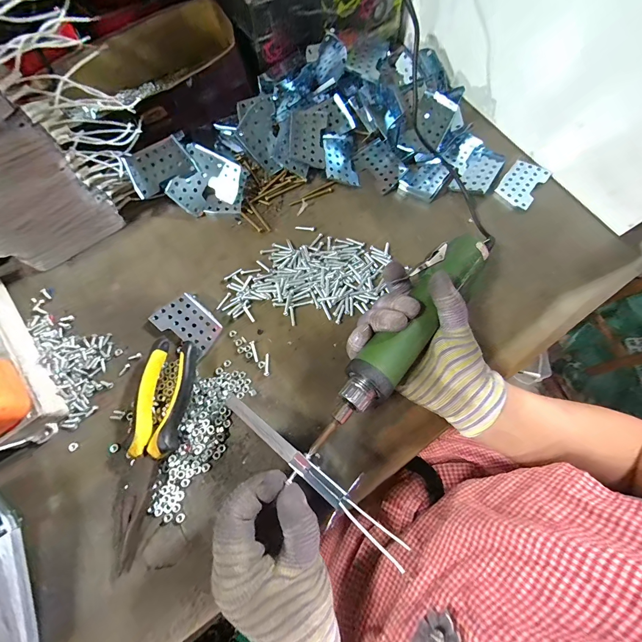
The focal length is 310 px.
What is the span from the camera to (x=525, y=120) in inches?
15.12

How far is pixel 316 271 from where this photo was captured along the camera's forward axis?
35.3cm

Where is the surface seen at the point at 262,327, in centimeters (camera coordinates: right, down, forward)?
(-6.3, 0.7, 33.7)

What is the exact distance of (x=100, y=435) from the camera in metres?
0.299

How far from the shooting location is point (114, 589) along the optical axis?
0.261 metres

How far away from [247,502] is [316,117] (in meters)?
0.416

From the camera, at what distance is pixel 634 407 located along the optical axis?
119.6cm

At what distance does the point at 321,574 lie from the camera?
0.714ft

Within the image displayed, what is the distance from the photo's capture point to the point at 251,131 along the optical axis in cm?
37.0

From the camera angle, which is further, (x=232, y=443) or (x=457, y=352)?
(x=232, y=443)

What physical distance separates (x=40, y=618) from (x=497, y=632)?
0.341m

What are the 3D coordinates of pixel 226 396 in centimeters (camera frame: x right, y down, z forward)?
(-9.3, 7.4, 30.7)

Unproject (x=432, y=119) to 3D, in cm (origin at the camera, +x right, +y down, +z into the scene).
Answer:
(13.2, -24.0, 37.4)

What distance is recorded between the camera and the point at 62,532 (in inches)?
10.83

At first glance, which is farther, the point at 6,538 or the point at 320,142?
the point at 320,142

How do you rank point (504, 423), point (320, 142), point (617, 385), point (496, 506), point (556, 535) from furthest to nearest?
1. point (617, 385)
2. point (320, 142)
3. point (504, 423)
4. point (496, 506)
5. point (556, 535)

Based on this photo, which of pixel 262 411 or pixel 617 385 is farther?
pixel 617 385

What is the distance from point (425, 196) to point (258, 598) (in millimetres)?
418

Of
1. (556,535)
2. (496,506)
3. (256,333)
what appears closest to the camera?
(556,535)

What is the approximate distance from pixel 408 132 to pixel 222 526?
0.436 metres

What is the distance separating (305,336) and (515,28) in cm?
38.7

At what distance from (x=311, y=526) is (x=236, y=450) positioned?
112mm

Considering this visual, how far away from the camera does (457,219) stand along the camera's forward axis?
0.401m
